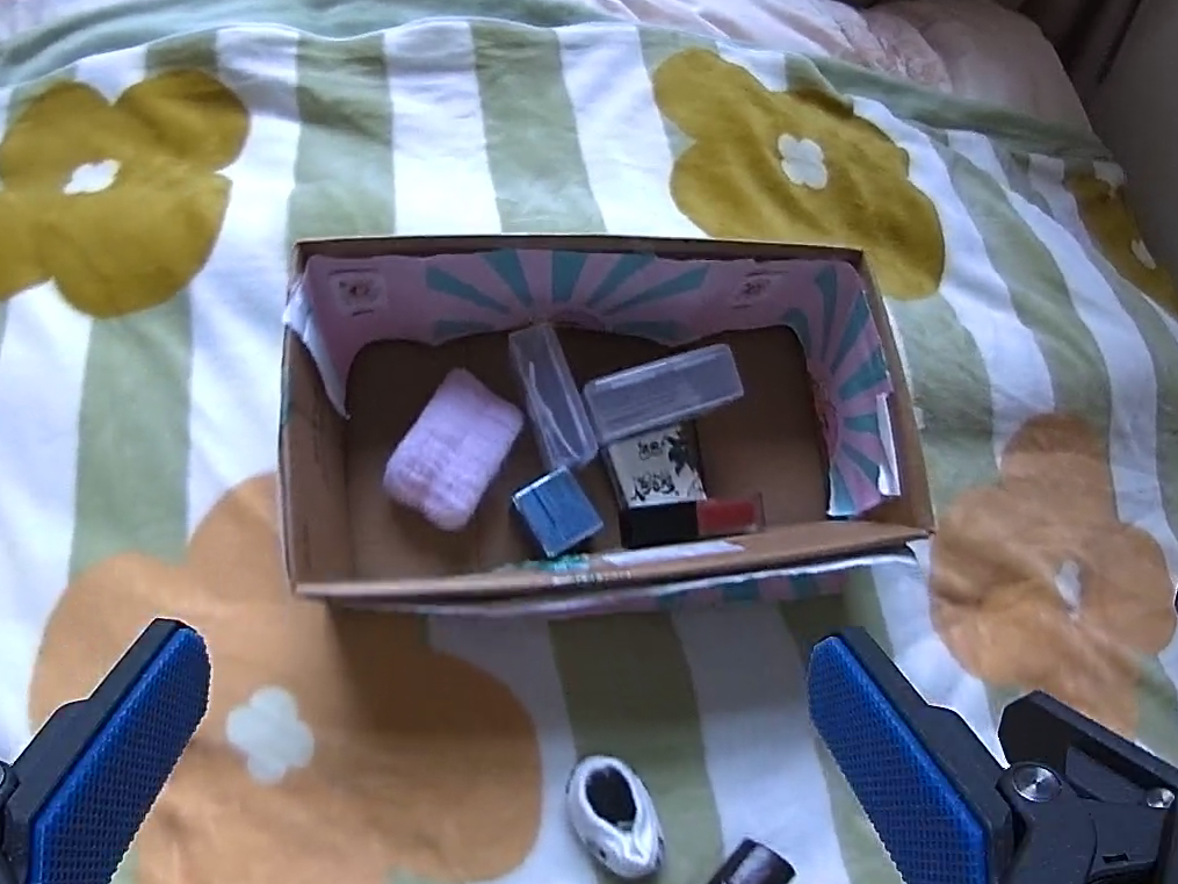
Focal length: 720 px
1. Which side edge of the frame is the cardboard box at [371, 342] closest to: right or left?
left
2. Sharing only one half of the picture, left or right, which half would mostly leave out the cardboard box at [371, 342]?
right
